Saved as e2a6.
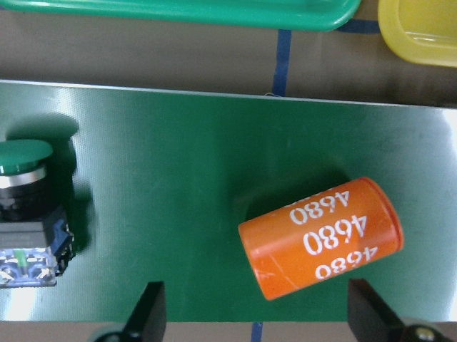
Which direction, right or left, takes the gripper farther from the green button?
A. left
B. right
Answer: B
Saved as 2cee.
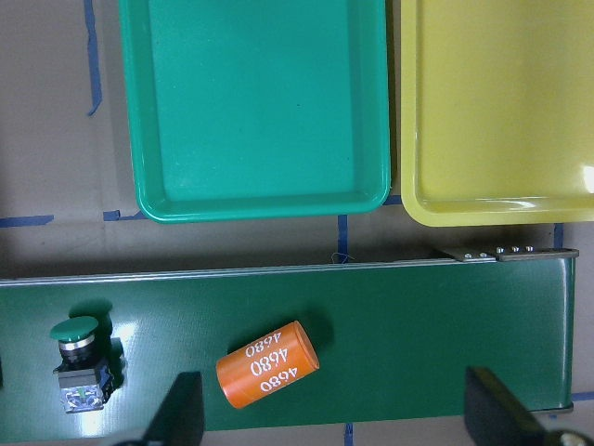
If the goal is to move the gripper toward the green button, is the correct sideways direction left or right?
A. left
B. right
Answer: A
